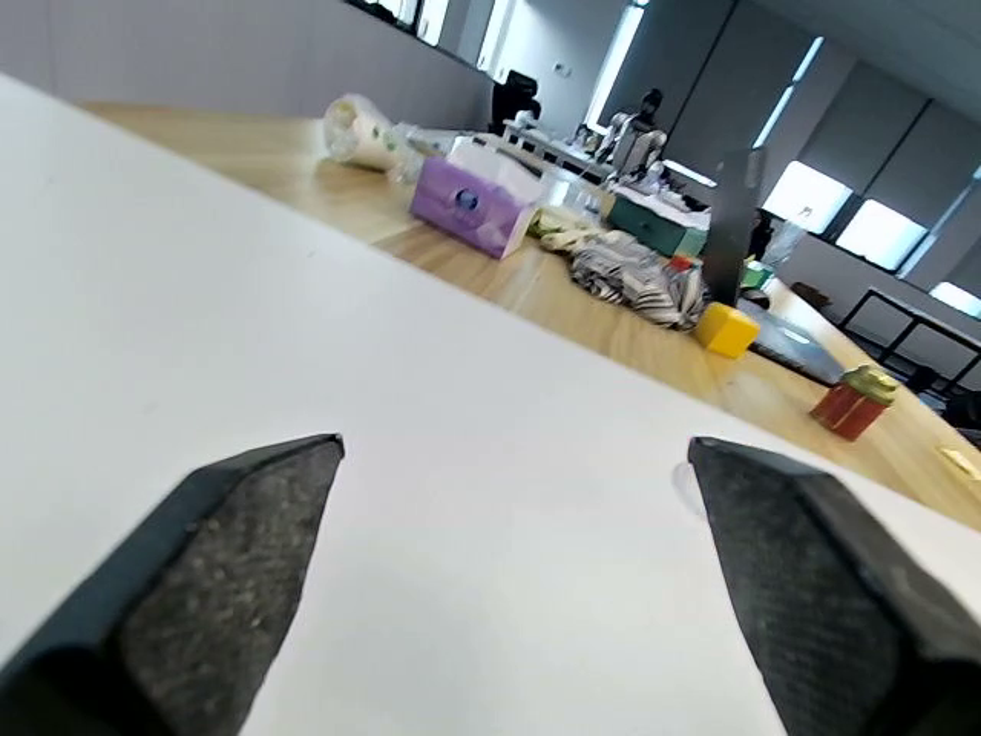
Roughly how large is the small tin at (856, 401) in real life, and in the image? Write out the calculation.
Actual size ≈ 8.1 cm
Opposite edges: (831, 429), (884, 371)
Apparent size = √((884 - 831)² + (429 - 371)²) = 79 px
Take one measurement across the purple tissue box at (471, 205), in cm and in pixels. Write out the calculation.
Actual size ≈ 7.0 cm
Opposite edges: (455, 235), (485, 180)
Apparent size = √((485 - 455)² + (235 - 180)²) = 63 px
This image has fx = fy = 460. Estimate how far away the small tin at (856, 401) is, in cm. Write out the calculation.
Depth = focal length × actual size / apparent size = 460 × 8.1 / 79 = 47.2 cm
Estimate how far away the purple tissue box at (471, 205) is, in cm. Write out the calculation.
Depth = focal length × actual size / apparent size = 460 × 7.0 / 63 = 51.1 cm
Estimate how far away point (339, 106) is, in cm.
61.0
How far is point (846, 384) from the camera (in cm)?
50.1
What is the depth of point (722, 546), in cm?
8.7
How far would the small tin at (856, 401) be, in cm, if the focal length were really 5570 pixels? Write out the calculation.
Depth = focal length × actual size / apparent size = 5570 × 8.1 / 79 = 571.1 cm
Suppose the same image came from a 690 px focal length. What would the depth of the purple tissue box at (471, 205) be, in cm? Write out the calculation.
Depth = focal length × actual size / apparent size = 690 × 7.0 / 63 = 76.7 cm
